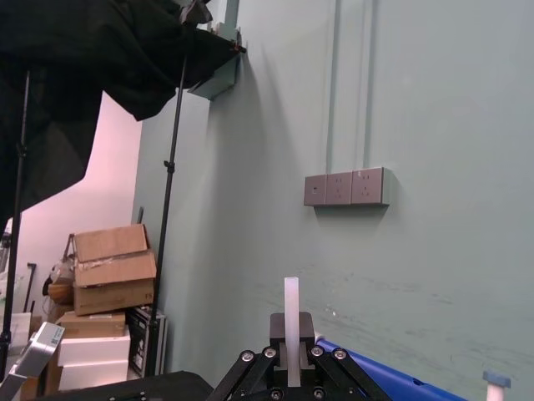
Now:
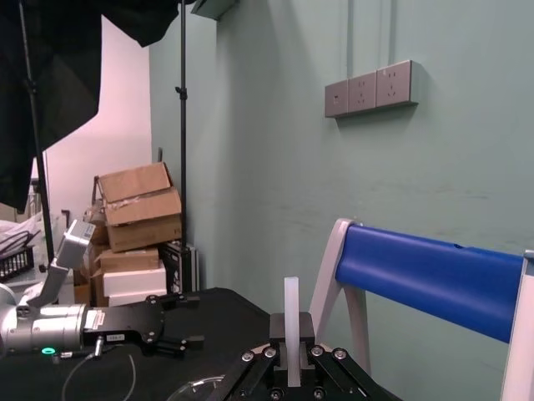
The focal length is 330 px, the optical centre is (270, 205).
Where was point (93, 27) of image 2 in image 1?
[92, 100]
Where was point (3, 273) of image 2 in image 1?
out of view
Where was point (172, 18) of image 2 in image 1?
[168, 98]
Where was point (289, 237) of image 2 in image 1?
[263, 317]
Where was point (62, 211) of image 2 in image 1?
[29, 265]
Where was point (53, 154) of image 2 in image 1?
hidden
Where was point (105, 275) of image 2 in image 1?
[63, 341]
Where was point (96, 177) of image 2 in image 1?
[71, 235]
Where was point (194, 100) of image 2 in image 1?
[181, 168]
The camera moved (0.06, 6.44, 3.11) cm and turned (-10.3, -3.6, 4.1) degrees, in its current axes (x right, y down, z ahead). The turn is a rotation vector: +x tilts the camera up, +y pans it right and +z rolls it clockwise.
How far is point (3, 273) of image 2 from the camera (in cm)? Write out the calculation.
In image 1: out of view, so can't triangulate
Estimated depth ~ 109.8 cm
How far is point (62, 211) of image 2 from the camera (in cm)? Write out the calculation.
In image 1: (29, 265)
Lens distortion: small
With the camera's turn undone = (29, 265) rotated by (10.3, 3.6, -4.1) degrees = (66, 219)
Disparity in y = 219 - 211 = 8 px, too small to triangulate
Estimated depth ~ 235.0 cm
